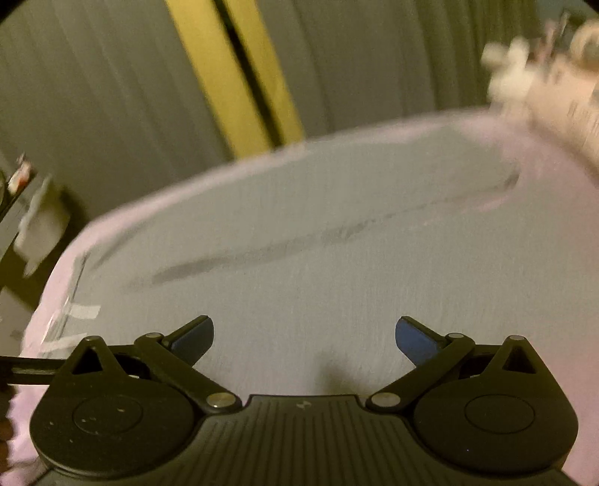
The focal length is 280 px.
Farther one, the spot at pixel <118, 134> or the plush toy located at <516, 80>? The spot at pixel <118, 134>
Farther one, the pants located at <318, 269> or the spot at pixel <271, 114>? The spot at pixel <271, 114>
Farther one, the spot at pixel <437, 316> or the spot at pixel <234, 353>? The spot at pixel <234, 353>
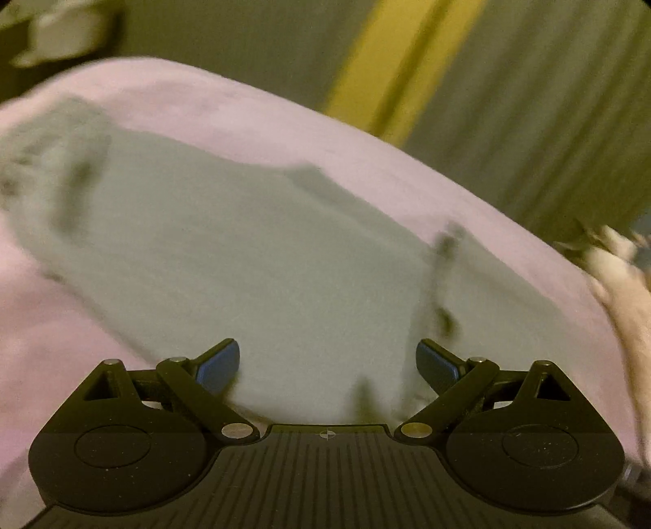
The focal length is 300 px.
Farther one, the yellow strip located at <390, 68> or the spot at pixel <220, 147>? The yellow strip located at <390, 68>
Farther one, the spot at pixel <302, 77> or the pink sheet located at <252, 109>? The spot at pixel <302, 77>
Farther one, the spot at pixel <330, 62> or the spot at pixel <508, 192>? The spot at pixel <508, 192>
